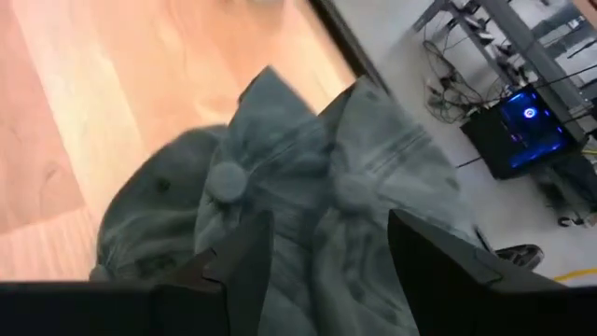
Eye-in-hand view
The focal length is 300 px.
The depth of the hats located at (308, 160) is 6 inches.
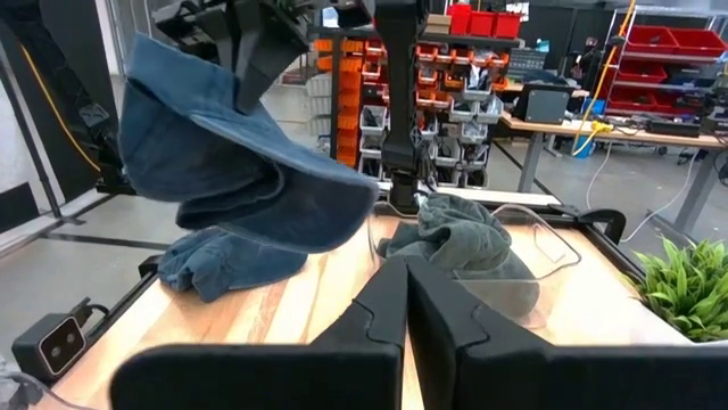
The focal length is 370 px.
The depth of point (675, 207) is 114 inches.
